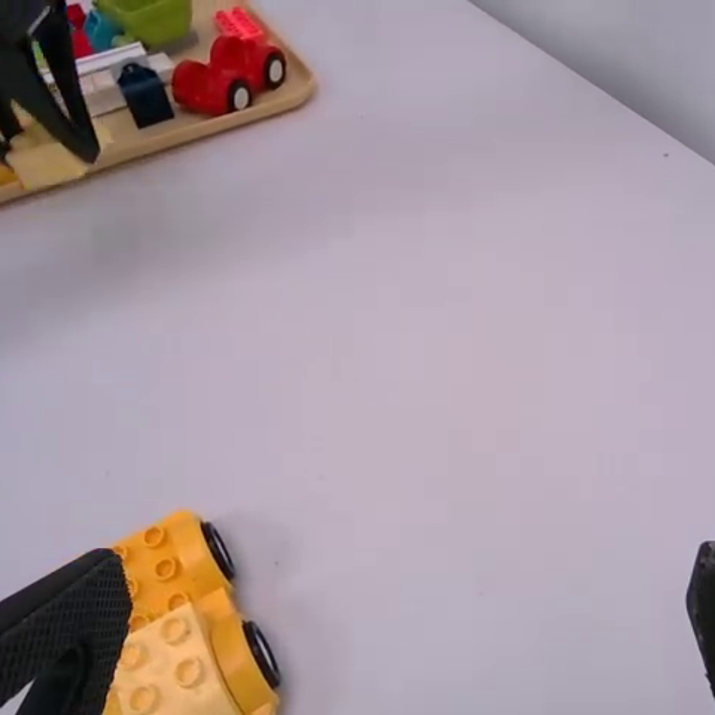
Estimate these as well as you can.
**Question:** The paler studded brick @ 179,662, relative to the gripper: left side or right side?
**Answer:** left

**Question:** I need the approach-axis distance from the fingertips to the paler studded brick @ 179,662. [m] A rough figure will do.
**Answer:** 0.06 m

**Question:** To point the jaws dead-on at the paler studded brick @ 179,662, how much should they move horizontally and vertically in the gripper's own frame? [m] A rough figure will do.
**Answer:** 0.08 m left, 0.10 m down

